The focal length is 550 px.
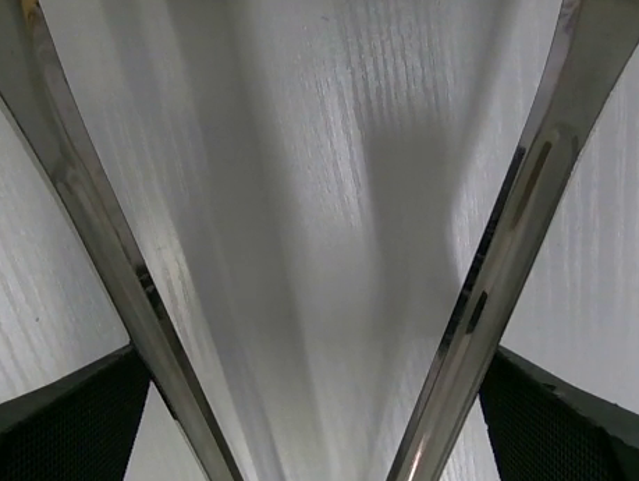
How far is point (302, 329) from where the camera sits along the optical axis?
150 millimetres

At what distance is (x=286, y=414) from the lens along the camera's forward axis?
0.521ft

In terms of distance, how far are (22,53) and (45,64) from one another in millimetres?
14

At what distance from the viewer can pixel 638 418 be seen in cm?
9.2

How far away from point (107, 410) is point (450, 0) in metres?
0.120

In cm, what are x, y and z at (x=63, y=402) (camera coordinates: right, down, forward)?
(-4.8, 3.0, 9.9)

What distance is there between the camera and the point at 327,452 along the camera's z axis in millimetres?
165

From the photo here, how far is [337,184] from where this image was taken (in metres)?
0.137

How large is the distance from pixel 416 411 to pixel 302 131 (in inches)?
3.54

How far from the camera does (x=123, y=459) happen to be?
129 mm

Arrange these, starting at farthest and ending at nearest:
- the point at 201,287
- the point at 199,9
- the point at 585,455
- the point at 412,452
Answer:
the point at 412,452
the point at 201,287
the point at 199,9
the point at 585,455

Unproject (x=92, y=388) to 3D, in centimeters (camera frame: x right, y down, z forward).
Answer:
(-4.8, 3.1, 11.2)

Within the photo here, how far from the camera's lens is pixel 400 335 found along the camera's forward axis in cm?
15.3

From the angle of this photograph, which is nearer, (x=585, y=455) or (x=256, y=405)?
(x=585, y=455)

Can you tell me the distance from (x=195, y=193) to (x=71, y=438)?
6.2 centimetres

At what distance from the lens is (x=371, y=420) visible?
0.533ft

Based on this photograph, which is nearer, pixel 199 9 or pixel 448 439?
pixel 199 9

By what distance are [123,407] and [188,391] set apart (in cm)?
2.2

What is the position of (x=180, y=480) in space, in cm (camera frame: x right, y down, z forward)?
(-4.3, 7.4, 16.3)

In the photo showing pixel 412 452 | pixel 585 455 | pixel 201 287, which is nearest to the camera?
pixel 585 455

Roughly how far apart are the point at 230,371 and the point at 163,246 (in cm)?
4.1

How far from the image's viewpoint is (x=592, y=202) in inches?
5.72

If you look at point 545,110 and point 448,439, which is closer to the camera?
point 545,110
